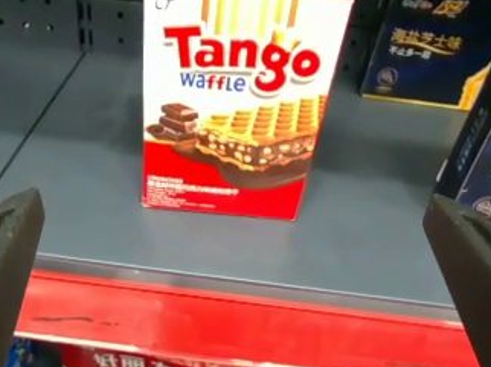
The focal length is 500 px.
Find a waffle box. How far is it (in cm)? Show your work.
Position in the image: (246, 17)
Edge pixels: (143, 76), (327, 94)
Size in the image = √((327 - 143)² + (94 - 76)²) = 185 px
True size ≈ 9.4 cm
Depth = focal length · true size / size in the image = 500 · 9.4 / 185 = 25.4 cm
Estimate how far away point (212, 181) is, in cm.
29.4
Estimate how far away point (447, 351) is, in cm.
26.4
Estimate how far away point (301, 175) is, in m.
0.289
